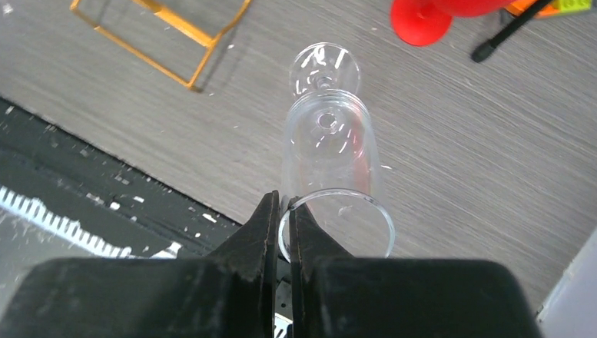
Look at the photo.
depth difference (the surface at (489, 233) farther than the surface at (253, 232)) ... 0.336 m
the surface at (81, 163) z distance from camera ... 0.419 m
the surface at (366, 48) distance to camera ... 0.400 m
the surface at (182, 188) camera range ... 0.425 m
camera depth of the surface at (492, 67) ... 0.404 m
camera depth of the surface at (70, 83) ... 0.406 m
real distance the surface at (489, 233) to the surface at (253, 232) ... 0.431 m
